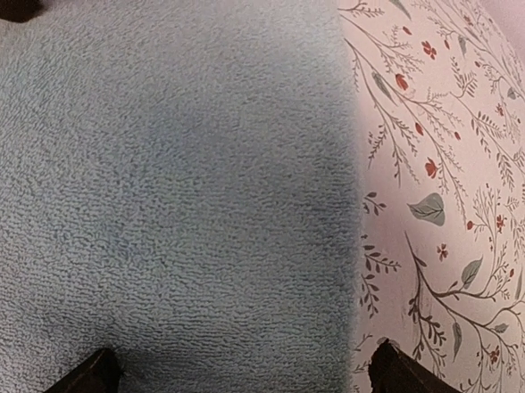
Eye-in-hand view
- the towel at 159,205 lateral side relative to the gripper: left
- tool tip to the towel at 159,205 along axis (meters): 0.03
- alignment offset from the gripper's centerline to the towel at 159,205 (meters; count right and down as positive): [-0.03, -0.04]
